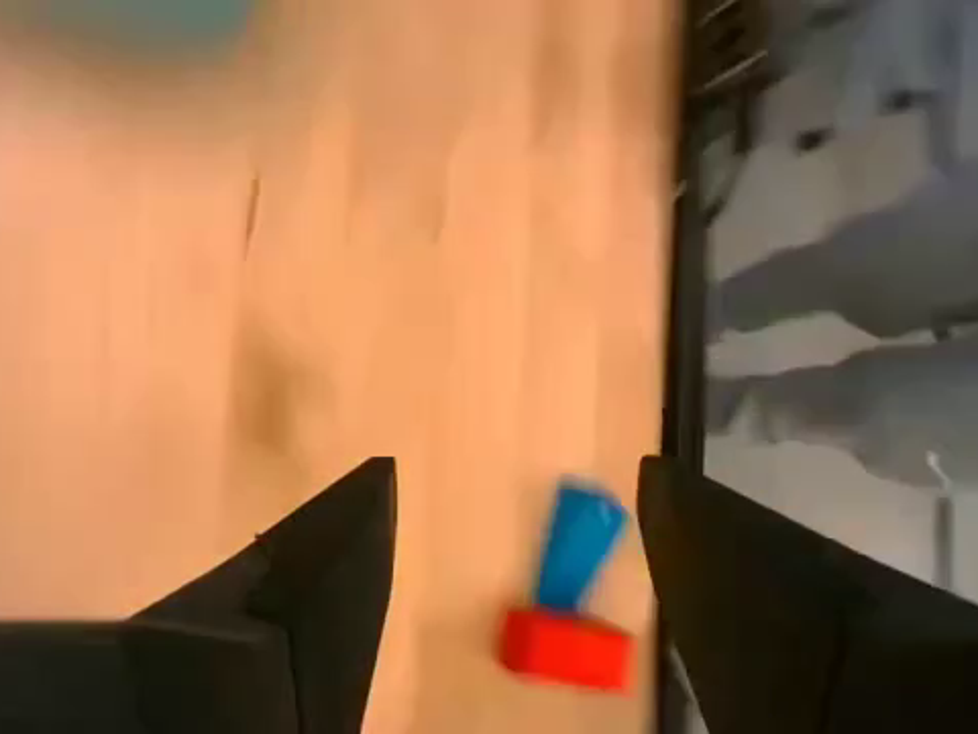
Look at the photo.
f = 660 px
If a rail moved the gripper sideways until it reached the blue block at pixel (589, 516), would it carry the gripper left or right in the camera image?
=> Right.
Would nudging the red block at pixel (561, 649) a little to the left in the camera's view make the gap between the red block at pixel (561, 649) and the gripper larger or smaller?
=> Smaller.
